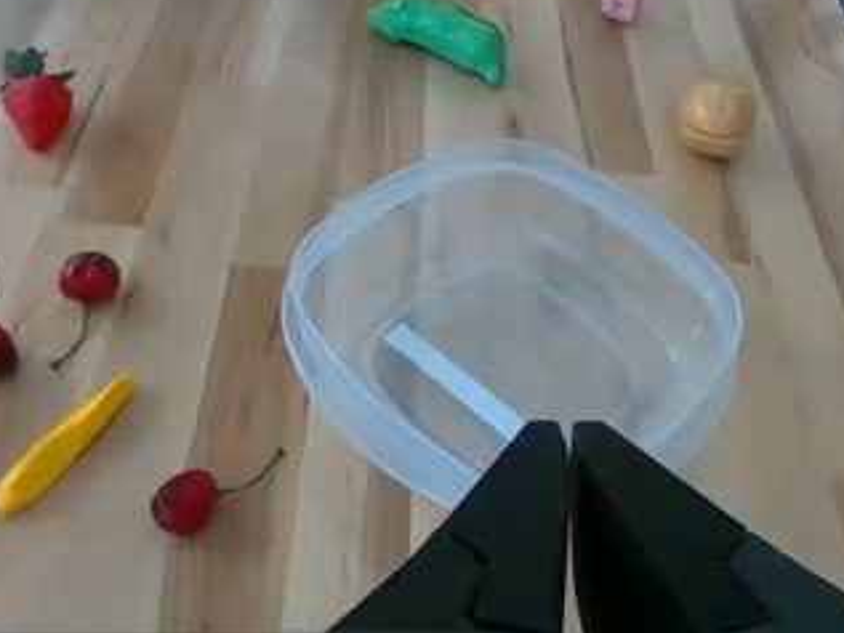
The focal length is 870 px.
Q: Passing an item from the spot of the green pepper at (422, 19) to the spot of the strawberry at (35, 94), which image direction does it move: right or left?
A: left
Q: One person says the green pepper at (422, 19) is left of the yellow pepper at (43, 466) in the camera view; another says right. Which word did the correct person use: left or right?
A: right
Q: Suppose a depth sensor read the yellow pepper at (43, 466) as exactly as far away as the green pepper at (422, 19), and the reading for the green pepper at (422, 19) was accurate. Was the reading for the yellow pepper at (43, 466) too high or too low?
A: too high
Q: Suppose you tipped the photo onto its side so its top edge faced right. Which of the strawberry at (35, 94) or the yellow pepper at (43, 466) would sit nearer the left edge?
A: the yellow pepper
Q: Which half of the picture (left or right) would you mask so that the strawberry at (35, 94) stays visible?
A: right
